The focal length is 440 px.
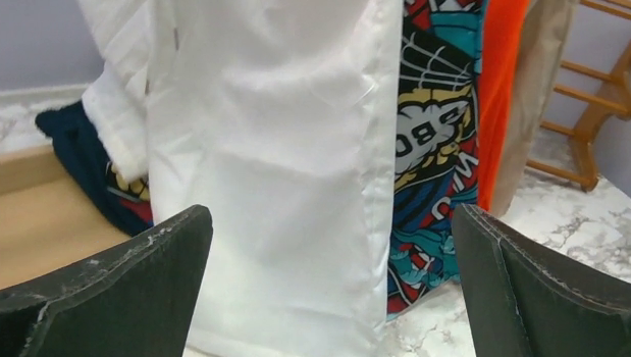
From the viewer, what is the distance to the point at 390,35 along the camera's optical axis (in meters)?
0.30

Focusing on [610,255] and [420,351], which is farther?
[610,255]

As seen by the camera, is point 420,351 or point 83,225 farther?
point 83,225

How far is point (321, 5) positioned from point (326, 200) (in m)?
0.16

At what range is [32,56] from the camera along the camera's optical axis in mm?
697

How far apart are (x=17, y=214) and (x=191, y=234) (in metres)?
0.50

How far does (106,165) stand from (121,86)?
0.323 ft

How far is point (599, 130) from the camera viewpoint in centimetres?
81.2

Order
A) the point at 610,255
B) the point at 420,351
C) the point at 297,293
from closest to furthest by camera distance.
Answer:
the point at 297,293 → the point at 420,351 → the point at 610,255

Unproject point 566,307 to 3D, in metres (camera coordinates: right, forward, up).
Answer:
(0.041, 0.070, -0.021)

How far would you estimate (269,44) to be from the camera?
0.37 m

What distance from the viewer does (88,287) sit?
84mm

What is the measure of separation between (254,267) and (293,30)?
0.765 feet

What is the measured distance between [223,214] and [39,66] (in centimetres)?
46.9

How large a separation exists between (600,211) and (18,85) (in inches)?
38.69

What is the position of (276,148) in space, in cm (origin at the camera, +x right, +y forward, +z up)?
(-3.3, 39.8, 2.7)

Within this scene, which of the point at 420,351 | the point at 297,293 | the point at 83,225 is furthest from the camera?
the point at 83,225

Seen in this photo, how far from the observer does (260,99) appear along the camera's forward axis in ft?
1.30

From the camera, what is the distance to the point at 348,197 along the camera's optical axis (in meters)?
0.36

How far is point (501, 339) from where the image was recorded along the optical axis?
0.10 meters

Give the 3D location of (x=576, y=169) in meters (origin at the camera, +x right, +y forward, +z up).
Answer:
(0.504, 0.805, 0.016)

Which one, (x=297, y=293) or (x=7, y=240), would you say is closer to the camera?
(x=297, y=293)

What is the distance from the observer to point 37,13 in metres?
0.66
